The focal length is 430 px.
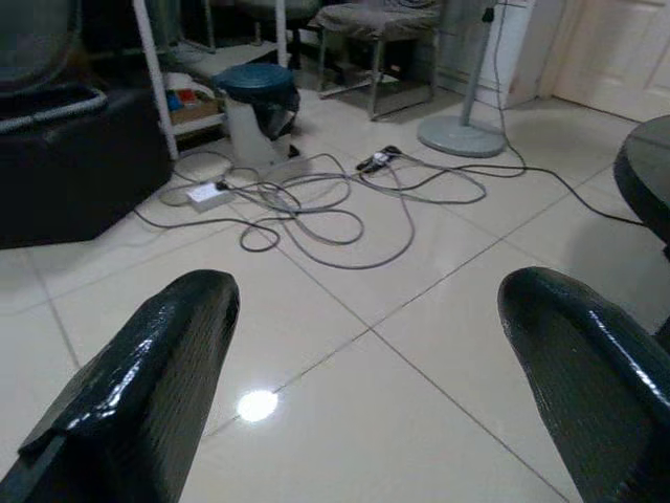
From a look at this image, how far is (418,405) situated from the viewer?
0.852 metres

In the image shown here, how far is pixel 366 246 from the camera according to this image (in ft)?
4.024

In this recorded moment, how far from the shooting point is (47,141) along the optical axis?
40.16 inches

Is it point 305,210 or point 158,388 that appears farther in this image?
point 305,210

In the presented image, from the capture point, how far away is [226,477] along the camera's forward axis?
0.739 m

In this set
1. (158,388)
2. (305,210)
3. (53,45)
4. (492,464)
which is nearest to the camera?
(158,388)

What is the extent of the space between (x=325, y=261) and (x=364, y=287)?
14.5 centimetres

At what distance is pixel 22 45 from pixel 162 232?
537 millimetres

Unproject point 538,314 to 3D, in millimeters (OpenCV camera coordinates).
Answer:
(40, 13, 86)

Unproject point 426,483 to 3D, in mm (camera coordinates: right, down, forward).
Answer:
(151, 399, 741)

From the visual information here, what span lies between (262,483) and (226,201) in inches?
34.85

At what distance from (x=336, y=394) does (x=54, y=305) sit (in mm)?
707

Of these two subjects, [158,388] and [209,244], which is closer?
[158,388]

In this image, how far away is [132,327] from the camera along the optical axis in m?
0.070

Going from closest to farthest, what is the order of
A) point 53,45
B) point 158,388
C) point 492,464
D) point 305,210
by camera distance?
point 158,388, point 492,464, point 53,45, point 305,210

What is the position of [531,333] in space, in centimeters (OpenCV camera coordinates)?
(4.0, 1.7, 9.0)

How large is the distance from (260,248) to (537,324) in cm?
115.0

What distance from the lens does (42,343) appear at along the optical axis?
3.068 ft

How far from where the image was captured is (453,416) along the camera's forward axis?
32.94 inches

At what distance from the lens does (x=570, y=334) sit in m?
0.076

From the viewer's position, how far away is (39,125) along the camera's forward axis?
3.424 feet

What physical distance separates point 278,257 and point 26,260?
67.0 cm

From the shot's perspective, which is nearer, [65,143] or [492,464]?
[492,464]
